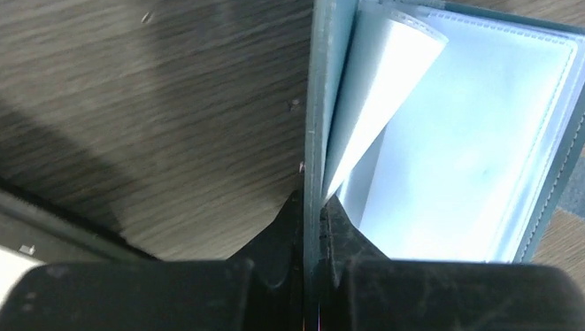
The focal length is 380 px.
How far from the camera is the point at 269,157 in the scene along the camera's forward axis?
0.465ft

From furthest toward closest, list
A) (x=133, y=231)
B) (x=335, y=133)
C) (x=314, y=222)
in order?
(x=133, y=231)
(x=335, y=133)
(x=314, y=222)

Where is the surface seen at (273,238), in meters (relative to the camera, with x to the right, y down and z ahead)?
(-0.004, 0.018, 0.096)

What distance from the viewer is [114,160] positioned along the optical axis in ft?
0.41

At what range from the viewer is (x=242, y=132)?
13.4 centimetres

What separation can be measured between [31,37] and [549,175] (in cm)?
16.5

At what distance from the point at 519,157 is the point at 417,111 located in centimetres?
4.0

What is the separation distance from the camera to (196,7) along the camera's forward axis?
0.372 feet

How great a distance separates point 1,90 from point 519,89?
0.508 ft

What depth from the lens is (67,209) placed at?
12.5 centimetres

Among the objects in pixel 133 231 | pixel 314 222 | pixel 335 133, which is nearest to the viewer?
pixel 314 222

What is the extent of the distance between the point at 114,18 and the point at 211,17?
2.6cm

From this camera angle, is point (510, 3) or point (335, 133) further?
point (510, 3)

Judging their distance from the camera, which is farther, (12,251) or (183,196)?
(183,196)

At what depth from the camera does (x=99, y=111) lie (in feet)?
0.38

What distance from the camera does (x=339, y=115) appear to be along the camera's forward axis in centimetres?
11.5

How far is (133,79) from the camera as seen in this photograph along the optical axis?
11.6 centimetres

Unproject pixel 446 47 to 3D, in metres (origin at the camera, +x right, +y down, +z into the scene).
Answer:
(0.051, -0.039, 0.121)

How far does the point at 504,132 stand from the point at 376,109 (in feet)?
0.17

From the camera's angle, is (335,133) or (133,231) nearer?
(335,133)

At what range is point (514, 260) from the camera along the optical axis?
14.2 centimetres

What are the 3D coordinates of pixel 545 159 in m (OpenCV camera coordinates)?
(0.088, -0.002, 0.127)
